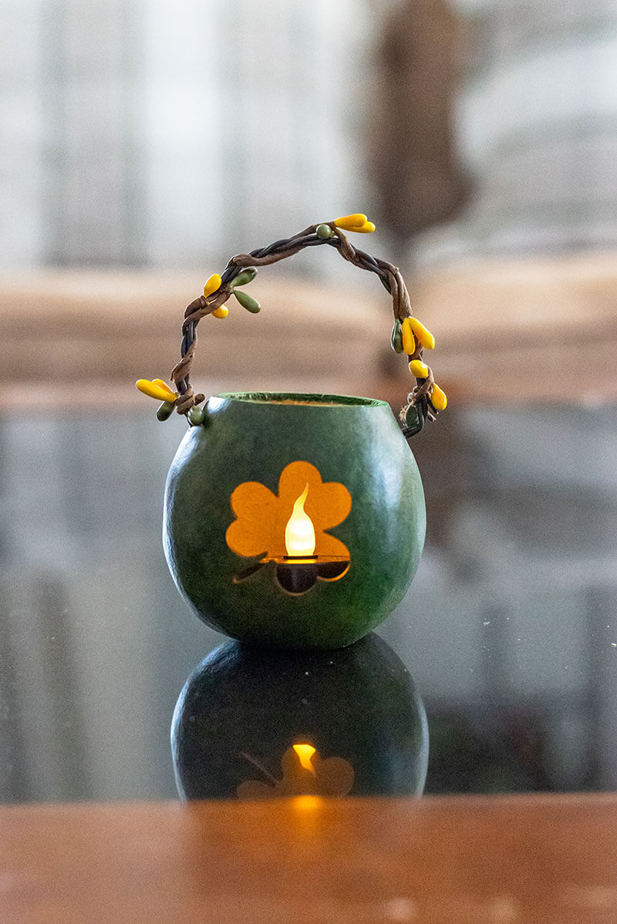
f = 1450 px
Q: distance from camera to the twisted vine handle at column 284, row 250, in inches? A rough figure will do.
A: Close to 18in.
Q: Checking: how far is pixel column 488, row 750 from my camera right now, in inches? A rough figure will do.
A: 16in from the camera.
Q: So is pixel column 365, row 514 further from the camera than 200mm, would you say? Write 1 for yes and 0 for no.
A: 1
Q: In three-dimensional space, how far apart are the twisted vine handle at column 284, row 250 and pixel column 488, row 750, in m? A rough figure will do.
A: roughly 0.17m
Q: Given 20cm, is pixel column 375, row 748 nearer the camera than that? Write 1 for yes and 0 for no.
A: 0
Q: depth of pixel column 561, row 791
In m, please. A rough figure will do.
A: Around 0.38m.
